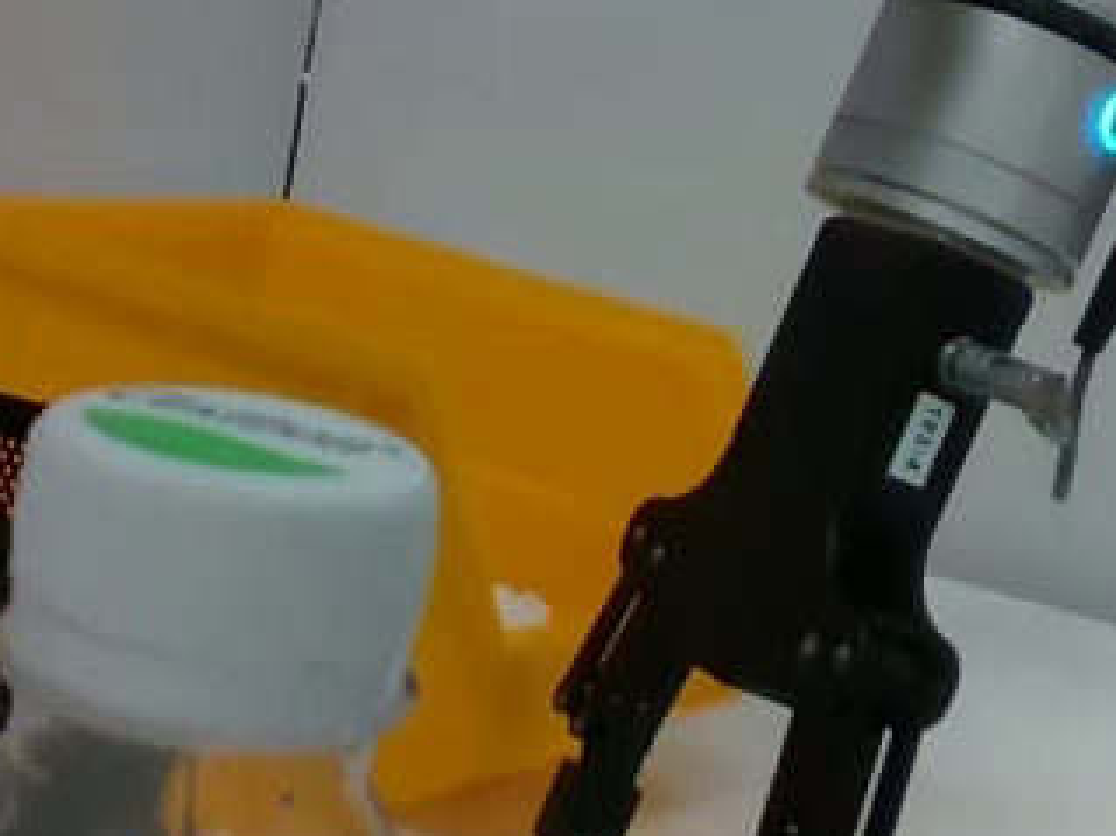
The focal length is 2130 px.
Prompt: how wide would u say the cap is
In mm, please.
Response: 29 mm

